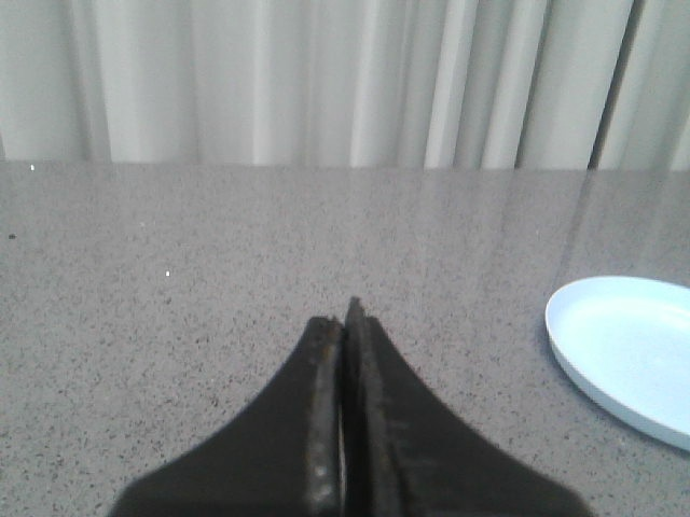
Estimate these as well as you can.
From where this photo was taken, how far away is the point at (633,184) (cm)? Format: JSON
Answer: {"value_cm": 73.5}
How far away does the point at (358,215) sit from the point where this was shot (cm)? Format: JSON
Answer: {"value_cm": 59.1}
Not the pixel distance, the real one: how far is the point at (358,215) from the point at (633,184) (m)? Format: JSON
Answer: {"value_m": 0.411}
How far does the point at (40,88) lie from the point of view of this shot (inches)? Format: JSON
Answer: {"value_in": 25.3}
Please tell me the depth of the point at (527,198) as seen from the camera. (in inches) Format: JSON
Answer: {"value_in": 26.3}
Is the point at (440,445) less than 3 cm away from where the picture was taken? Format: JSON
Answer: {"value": false}
